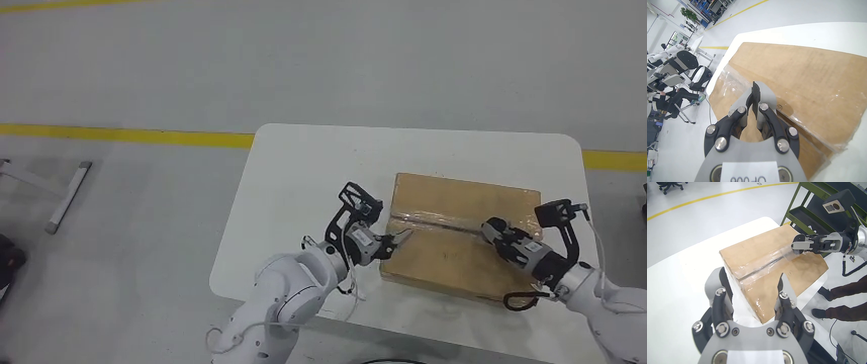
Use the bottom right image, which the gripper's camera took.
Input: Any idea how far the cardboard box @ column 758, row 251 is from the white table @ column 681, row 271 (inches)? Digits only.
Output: 15.1
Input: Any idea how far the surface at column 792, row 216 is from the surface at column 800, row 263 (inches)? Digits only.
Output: 37.9
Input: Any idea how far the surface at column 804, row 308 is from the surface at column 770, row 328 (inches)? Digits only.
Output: 47.4
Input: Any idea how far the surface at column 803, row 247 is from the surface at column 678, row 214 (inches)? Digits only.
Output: 81.7
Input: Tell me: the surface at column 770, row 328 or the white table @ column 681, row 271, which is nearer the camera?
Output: surface at column 770, row 328
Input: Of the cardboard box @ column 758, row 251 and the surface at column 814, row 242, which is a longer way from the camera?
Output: cardboard box @ column 758, row 251
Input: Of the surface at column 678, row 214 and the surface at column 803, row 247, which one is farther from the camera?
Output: surface at column 678, row 214
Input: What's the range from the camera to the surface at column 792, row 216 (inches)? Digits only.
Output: 36.5
